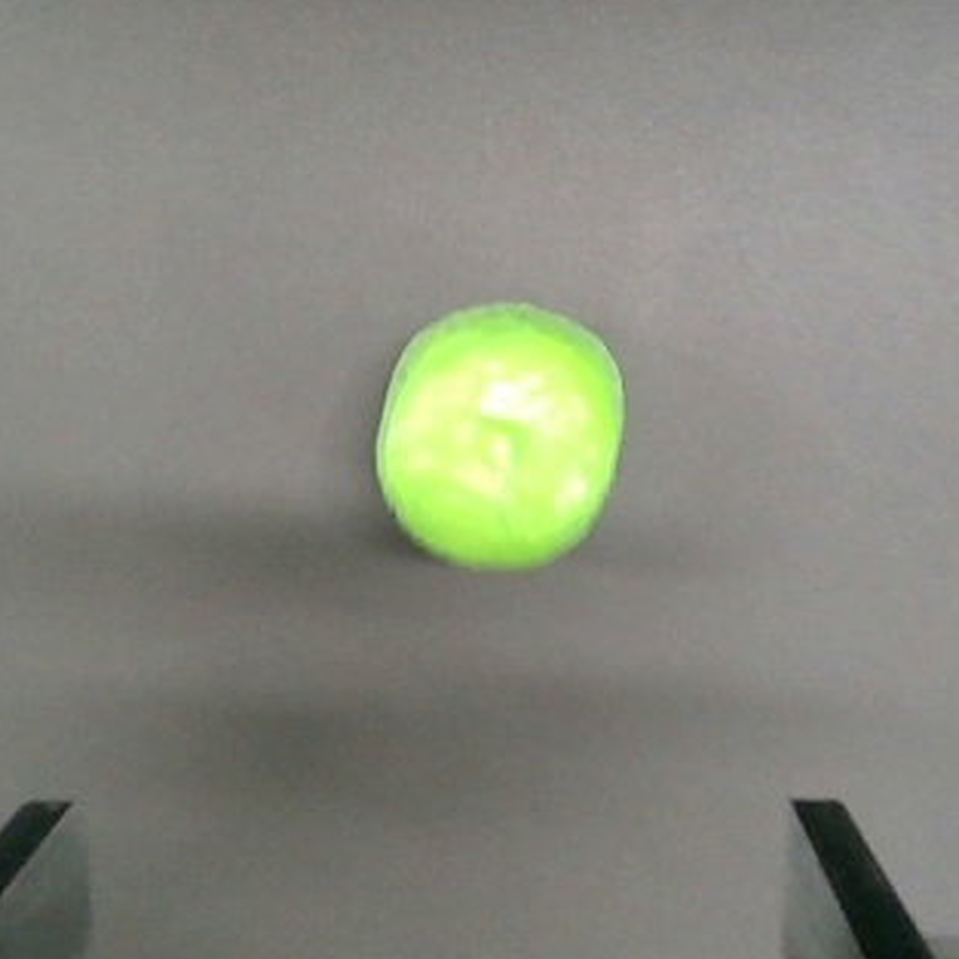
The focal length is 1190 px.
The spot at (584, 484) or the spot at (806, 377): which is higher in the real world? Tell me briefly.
The spot at (584, 484) is higher.
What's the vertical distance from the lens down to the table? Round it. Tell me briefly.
It's 36cm up.
